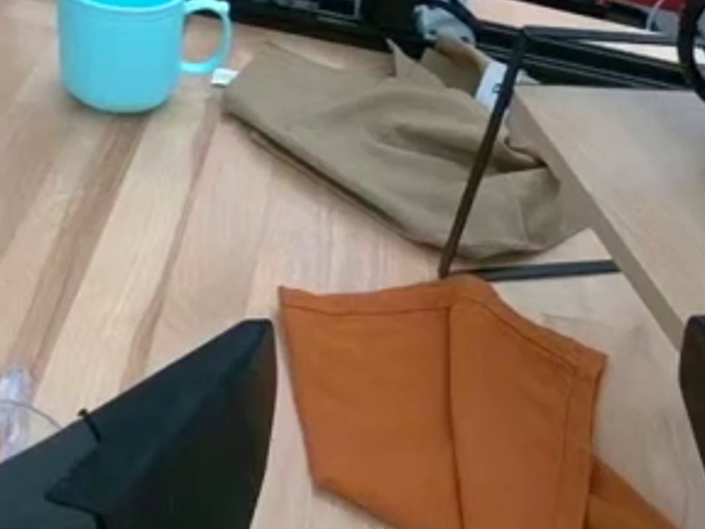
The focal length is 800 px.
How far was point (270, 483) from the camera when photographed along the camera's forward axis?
0.40 m

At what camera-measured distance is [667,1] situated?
2.54 metres

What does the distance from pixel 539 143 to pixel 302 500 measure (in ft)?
0.70

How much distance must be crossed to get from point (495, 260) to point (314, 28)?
0.30 m

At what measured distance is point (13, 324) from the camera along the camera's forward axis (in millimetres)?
432

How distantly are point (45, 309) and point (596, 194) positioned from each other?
298 millimetres

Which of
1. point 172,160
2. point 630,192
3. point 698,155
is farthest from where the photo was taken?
point 172,160

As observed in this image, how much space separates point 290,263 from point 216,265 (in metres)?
0.05

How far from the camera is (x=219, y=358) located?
9.1cm

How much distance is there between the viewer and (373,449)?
1.351ft

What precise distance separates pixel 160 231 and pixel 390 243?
15.0 cm

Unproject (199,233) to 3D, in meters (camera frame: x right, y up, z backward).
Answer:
(-0.096, 0.020, -0.509)

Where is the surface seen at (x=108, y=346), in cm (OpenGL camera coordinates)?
(-13.0, -4.3, -43.4)

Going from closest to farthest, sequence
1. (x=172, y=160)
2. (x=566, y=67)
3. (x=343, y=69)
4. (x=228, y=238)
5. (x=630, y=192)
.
(x=630, y=192)
(x=228, y=238)
(x=172, y=160)
(x=343, y=69)
(x=566, y=67)

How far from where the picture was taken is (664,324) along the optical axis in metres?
0.32

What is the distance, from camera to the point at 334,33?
0.71 meters

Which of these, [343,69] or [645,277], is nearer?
[645,277]

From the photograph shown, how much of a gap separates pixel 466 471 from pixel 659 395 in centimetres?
15.6

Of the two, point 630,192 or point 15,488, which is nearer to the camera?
point 15,488

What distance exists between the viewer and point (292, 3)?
0.70 m

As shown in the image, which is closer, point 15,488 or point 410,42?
point 15,488

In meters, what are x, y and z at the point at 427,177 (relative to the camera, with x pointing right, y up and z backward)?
(0.056, 0.065, -0.583)

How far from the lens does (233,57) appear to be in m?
0.67
